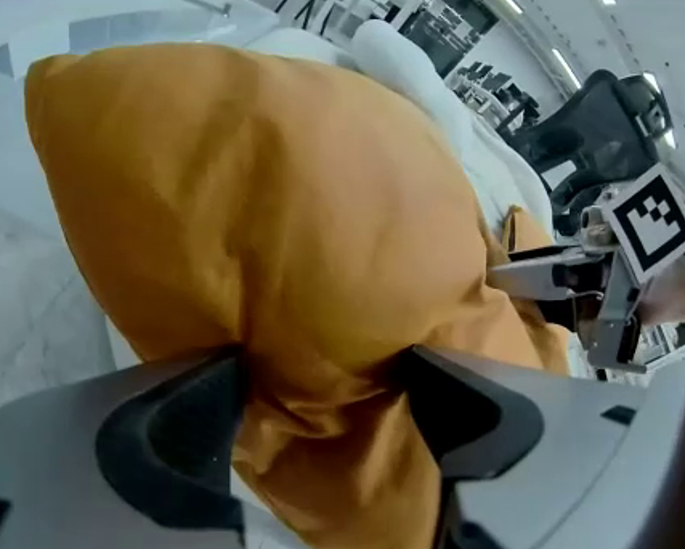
In camera coordinates, the surface at column 398, row 24 has a depth of one hundred eighteen centimetres.
In camera coordinates, the surface at column 526, row 233 has a depth of forty-five centimetres.
In camera coordinates, the surface at column 510, row 47 has a depth of three hundred forty-three centimetres.
In camera coordinates, the surface at column 472, row 101 has a depth of two hundred eighty-six centimetres.
